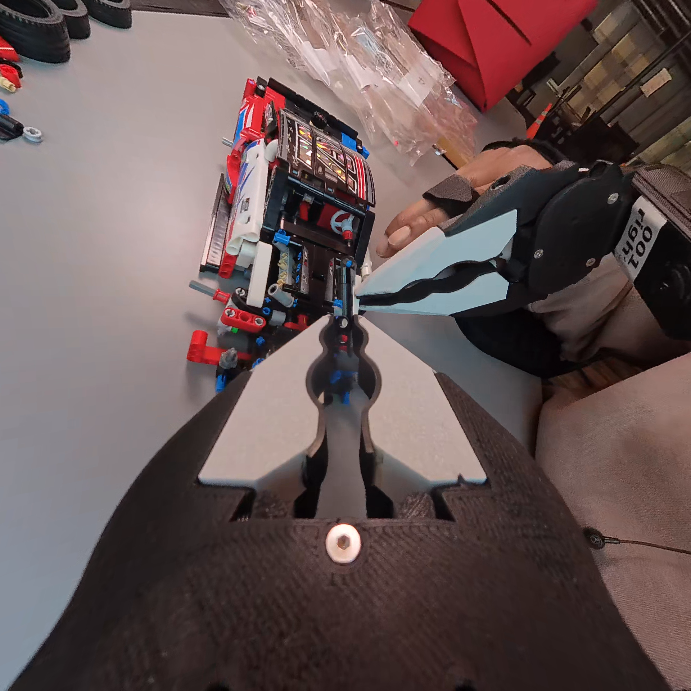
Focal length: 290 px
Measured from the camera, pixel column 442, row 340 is 30 cm away.
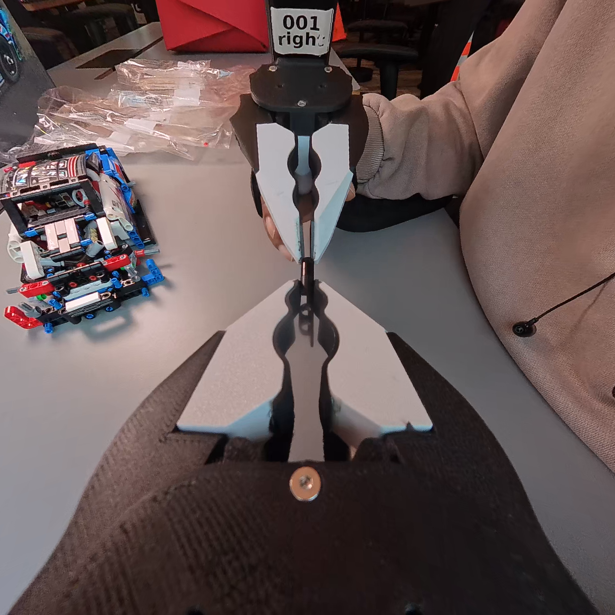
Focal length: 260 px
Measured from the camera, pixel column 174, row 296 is 25 cm away.
